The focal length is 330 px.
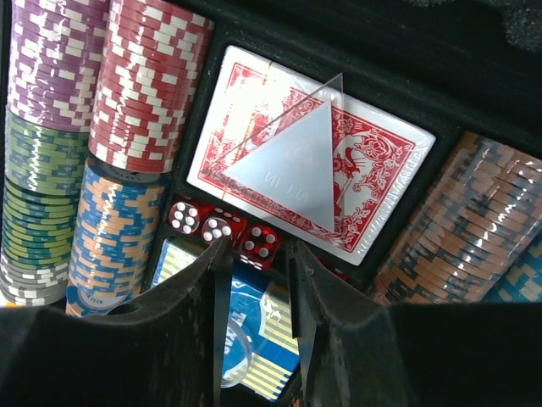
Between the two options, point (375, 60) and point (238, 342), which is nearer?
point (375, 60)

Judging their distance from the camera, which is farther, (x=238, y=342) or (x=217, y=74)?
(x=238, y=342)

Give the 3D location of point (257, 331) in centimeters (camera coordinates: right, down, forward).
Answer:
(-0.9, 6.6, 17.4)

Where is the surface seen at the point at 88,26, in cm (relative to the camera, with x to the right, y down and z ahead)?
(-7.5, -7.3, 13.3)

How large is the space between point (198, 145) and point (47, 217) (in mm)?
88

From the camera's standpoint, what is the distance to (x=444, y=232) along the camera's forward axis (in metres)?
0.120

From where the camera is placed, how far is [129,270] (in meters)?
0.171

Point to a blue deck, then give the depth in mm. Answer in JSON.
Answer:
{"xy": [263, 340], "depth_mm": 175}

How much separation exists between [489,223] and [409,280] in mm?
35

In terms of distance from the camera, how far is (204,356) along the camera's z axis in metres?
0.096

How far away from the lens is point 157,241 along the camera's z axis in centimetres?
17.5

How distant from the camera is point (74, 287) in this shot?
187mm

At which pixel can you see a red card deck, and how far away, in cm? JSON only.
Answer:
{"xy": [381, 162], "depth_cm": 13.4}

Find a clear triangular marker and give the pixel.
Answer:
(288, 170)

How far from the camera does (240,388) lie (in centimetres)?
19.0

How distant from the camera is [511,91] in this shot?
0.103 metres

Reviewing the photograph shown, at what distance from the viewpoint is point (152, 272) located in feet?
0.598

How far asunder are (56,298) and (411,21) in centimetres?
22.6

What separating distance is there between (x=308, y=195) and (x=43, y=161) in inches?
4.85

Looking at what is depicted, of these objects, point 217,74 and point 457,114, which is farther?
point 217,74
